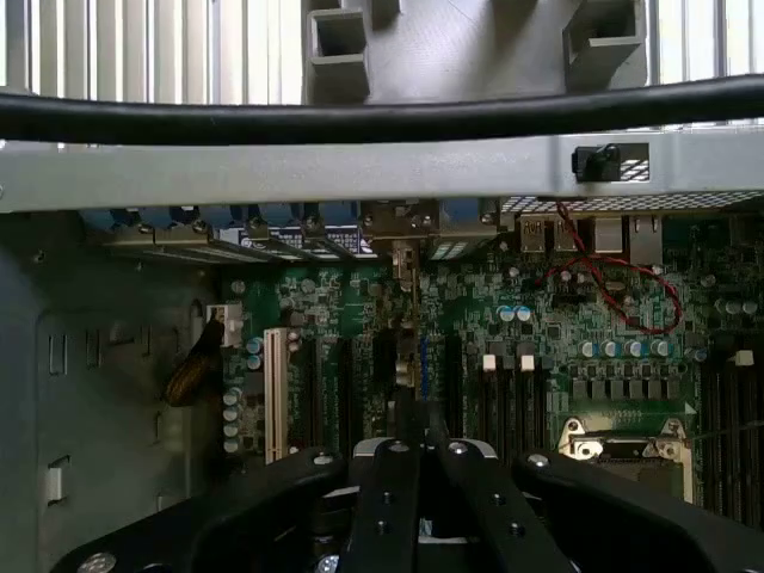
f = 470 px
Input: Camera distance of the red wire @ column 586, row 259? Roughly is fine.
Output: 26 cm.
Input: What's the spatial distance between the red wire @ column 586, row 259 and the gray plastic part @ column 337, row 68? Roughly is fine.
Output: 17 cm.
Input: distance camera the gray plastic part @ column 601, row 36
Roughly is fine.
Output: 27 cm.
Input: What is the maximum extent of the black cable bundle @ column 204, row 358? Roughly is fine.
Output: 4 cm.
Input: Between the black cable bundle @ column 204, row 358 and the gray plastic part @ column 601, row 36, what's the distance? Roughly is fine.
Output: 28 cm.
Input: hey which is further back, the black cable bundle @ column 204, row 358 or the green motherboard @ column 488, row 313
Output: The green motherboard.
